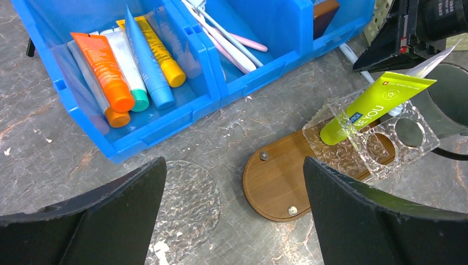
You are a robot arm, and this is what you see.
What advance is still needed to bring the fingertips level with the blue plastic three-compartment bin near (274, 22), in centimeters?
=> around 27.9 cm
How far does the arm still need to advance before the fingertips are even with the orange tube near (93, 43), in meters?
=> around 0.226 m
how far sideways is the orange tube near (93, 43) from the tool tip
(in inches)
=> left by 7.8 in
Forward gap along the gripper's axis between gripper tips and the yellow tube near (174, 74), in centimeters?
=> around 19.9 cm
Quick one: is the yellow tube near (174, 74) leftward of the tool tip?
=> yes
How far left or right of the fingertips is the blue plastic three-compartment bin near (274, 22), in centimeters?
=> right by 5.9 cm
